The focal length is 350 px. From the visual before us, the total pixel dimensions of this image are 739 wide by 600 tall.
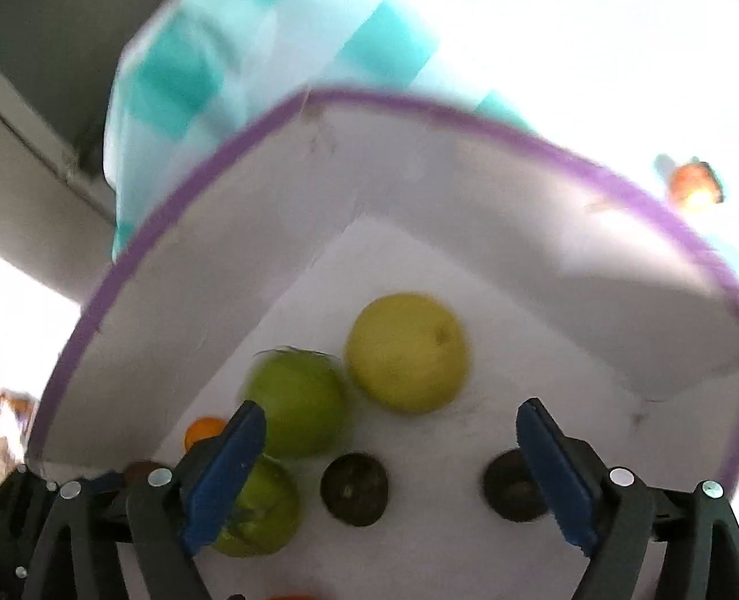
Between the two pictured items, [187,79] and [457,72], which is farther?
[457,72]

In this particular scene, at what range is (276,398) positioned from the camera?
161mm

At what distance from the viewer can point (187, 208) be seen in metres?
0.19

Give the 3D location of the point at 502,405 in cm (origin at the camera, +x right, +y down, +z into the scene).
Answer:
(7.8, 6.2, 19.2)

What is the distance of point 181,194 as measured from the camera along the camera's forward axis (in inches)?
7.28

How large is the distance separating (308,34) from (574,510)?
287mm

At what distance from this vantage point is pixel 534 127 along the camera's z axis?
0.876 feet

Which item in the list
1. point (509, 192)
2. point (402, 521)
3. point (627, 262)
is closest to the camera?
point (627, 262)

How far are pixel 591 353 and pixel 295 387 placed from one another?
0.17m

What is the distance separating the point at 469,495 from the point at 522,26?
388 mm

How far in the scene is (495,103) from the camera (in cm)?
26.1

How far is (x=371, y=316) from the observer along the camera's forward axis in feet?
0.60

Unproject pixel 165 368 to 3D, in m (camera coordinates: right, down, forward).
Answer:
(-0.158, 0.051, 0.236)

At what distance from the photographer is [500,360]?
203mm

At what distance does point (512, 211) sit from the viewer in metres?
0.16

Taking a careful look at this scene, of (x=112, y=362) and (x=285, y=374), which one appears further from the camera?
(x=112, y=362)

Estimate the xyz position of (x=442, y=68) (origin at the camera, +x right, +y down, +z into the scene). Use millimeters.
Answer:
(56, -189, 239)

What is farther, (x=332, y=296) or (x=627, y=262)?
(x=332, y=296)

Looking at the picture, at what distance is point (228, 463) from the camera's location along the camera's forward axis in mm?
84

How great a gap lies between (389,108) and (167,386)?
9.95 inches

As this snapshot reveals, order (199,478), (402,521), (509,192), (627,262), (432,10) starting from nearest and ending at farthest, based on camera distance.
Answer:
(199,478), (627,262), (509,192), (402,521), (432,10)

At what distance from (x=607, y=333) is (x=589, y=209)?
78 millimetres

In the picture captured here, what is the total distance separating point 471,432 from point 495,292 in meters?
0.09
